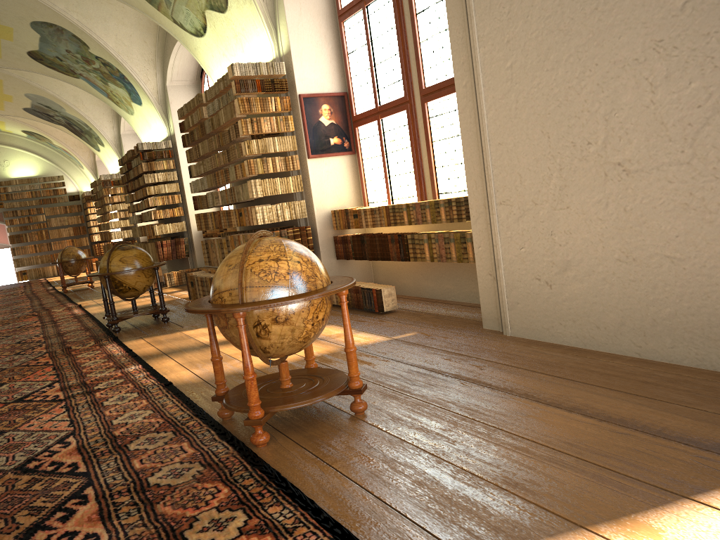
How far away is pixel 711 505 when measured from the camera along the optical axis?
278cm

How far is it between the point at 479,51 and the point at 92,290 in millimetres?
16477

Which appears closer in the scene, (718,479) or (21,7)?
(718,479)

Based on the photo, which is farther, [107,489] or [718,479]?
[107,489]

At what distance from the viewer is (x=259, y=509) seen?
3294 millimetres

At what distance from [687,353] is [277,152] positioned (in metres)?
7.61

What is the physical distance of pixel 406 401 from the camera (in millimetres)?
4768

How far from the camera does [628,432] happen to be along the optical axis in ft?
12.0

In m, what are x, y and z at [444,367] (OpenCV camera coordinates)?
(0.75, 0.75, 5.54)

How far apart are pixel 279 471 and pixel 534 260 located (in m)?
3.24

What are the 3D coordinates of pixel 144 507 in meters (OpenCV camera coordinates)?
(-1.22, 1.27, 3.52)

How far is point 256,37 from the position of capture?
10284mm

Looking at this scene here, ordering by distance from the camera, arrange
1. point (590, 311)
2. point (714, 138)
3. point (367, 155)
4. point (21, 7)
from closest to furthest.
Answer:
point (714, 138) < point (590, 311) < point (367, 155) < point (21, 7)

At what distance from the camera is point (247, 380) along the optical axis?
4179 mm

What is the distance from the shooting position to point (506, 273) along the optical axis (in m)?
6.20

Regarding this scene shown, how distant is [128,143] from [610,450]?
76.0ft

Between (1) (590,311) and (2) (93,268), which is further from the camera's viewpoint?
(2) (93,268)

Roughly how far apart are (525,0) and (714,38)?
5.84 ft

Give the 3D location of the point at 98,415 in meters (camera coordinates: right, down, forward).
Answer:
(-2.30, 1.17, 5.48)

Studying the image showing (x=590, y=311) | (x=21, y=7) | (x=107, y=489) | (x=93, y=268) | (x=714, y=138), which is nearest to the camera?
(x=107, y=489)

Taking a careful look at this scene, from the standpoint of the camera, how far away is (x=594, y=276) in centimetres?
526

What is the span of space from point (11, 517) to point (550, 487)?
305 cm

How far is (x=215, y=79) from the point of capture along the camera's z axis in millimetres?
12497
